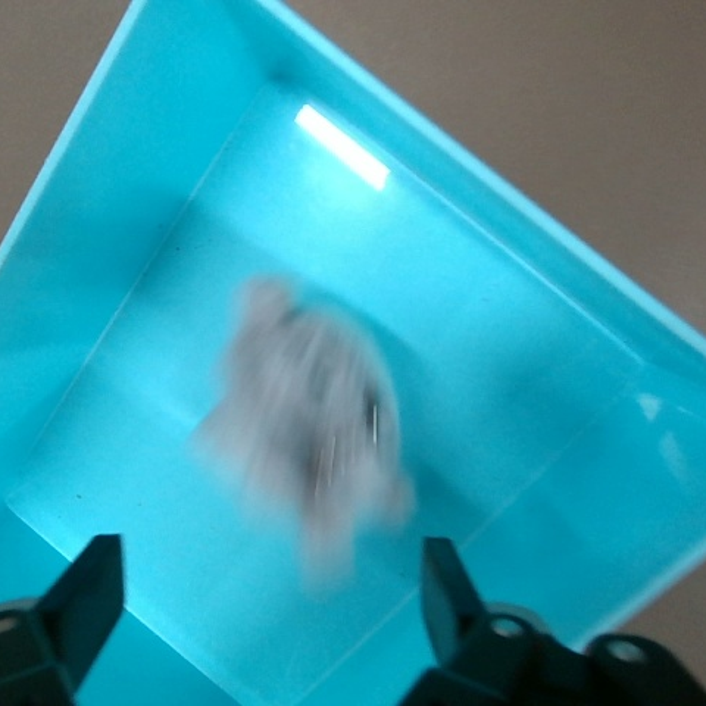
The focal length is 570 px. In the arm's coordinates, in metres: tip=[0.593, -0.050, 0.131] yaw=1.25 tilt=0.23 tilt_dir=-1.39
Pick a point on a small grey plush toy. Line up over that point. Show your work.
Small grey plush toy: at (300, 427)
Spot straight below the gripper: (332, 444)
Error right in the picture ~ -0.015 m
Error up in the picture ~ 0.008 m
Picture right, in the arm's axes = (cos(yaw), sin(yaw)) = (cos(1.25), sin(1.25)) = (0.315, 0.949)
Picture up, in the arm's axes = (-sin(yaw), cos(yaw)) = (-0.949, 0.315)
Move = error right * picture right + error up * picture up = -0.015 * (0.315, 0.949) + 0.008 * (-0.949, 0.315) = (-0.012, -0.012) m
Target = tip + move = (0.593, -0.050) + (-0.012, -0.012) = (0.581, -0.062) m
Distance to move = sqrt((-0.012)**2 + (-0.012)**2) = 0.017 m
Lined up already (within 0.02 m)? 0.017 < 0.02, so yes
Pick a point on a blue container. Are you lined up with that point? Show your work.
Blue container: at (589, 447)
Spot straight below the gripper: (332, 444)
Error right in the picture ~ 0.118 m
Error up in the picture ~ -0.001 m
Picture right, in the arm's axes = (cos(yaw), sin(yaw)) = (cos(1.25), sin(1.25)) = (0.315, 0.949)
Picture up, in the arm's axes = (-sin(yaw), cos(yaw)) = (-0.949, 0.315)
Move = error right * picture right + error up * picture up = 0.118 * (0.315, 0.949) + (-0.001) * (-0.949, 0.315) = (0.038, 0.112) m
Target = tip + move = (0.593, -0.050) + (0.038, 0.112) = (0.631, 0.062) m
Distance to move = sqrt(0.038**2 + 0.112**2) = 0.118 m
Lined up (within 0.02 m)? 0.118 >= 0.02, so no
